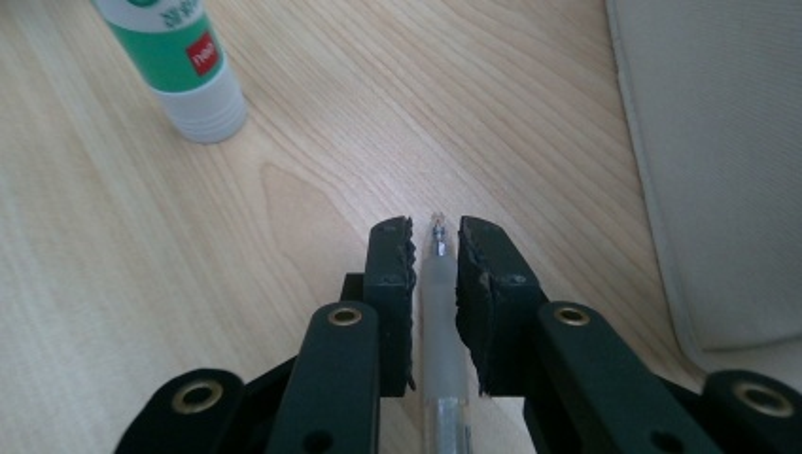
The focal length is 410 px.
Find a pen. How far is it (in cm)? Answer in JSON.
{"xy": [447, 432], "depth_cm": 8.9}
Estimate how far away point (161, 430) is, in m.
0.051
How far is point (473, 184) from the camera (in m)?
0.142
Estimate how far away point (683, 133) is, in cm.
11.7
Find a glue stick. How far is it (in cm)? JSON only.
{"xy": [163, 31], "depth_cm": 10.7}
